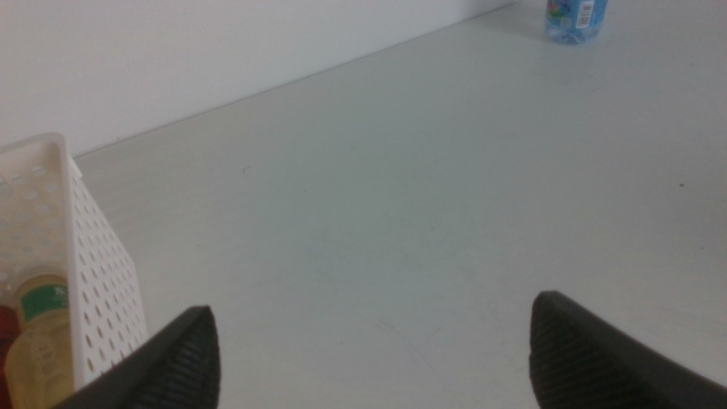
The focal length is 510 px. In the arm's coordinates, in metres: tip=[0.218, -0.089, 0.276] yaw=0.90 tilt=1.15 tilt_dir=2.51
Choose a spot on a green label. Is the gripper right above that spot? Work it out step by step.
Green label: pixel (44, 300)
Where the gripper would land: below the image
Error right in the image: about -0.265 m
Error up in the image: about 0.164 m
Image right, in the arm's axes = (cos(yaw), sin(yaw)) = (cos(0.90), sin(0.90)) = (0.622, 0.783)
Image up, in the arm's axes = (-sin(yaw), cos(yaw)) = (-0.783, 0.622)
Move = error right * image right + error up * image up = -0.265 * (0.622, 0.783) + 0.164 * (-0.783, 0.622) = (-0.293, -0.105) m
Target = tip + move = (0.218, -0.089) + (-0.293, -0.105) = (-0.075, -0.194) m
Length of the move = sqrt((-0.293)^2 + (-0.105)^2) = 0.311 m
Lined up (within 0.02 m)? 0.311 >= 0.02, so no
